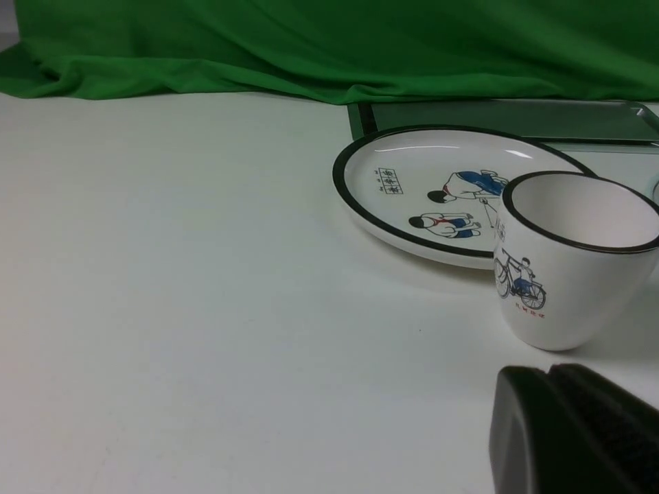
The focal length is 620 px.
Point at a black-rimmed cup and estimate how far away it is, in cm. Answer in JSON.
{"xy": [582, 230], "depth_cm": 32.9}
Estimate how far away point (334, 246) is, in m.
0.401
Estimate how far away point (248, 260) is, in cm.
38.5
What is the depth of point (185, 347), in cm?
32.0
